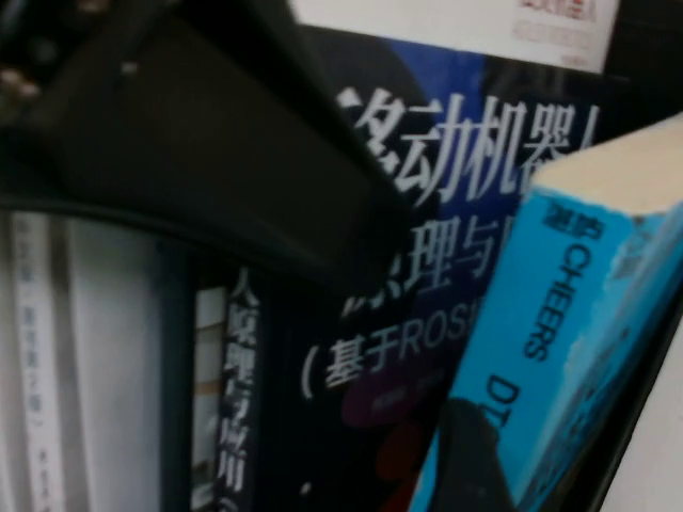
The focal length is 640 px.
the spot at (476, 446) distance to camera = 9.3 centimetres.
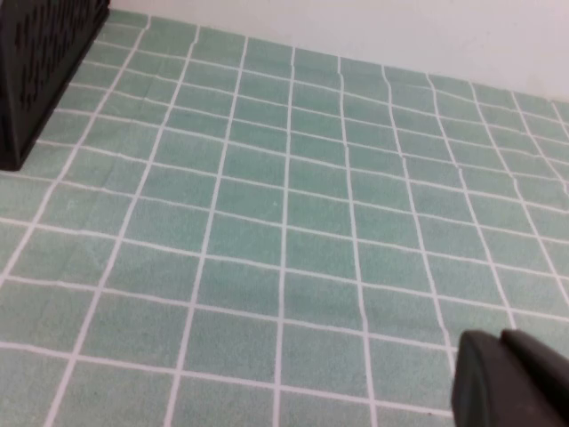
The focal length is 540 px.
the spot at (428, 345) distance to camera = 28.0 centimetres.
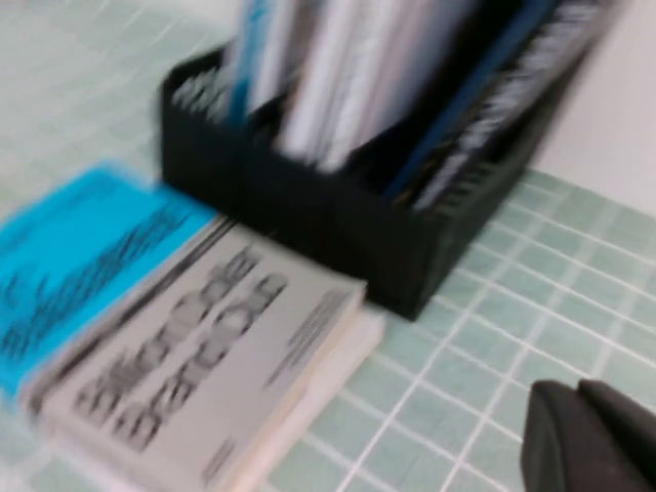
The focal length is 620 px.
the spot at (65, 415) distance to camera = 30.3 centimetres.
